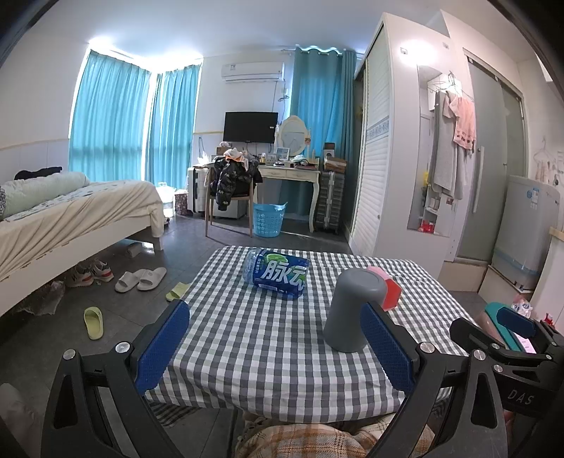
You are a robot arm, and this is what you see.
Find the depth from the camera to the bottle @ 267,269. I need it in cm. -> about 37.1 centimeters
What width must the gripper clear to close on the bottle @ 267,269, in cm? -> about 6.7 centimeters
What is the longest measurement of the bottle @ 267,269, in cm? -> about 11.4 centimeters
